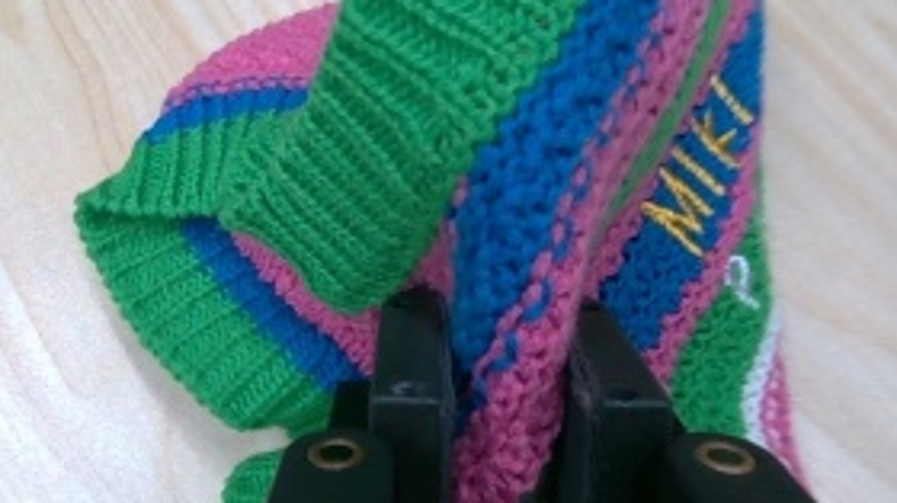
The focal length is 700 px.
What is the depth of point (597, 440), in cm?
6.9
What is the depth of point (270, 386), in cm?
10.7
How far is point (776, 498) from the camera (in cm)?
6.1
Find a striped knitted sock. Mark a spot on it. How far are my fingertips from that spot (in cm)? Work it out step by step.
Where the fingertips would meet: pixel (473, 332), depth ≈ 11.2 cm
Striped knitted sock: pixel (472, 136), depth ≈ 7.9 cm
Forward = object depth - fingertip depth = 7.9 - 11.2 = -3.3 cm
Right of the fingertips ≈ -0.3 cm
Down from the fingertips ≈ -2.4 cm
Straight-line distance = √(forward² + right² + down²) = √((-3.3)² + (-0.3)² + (-2.4)²) = 4.1 cm
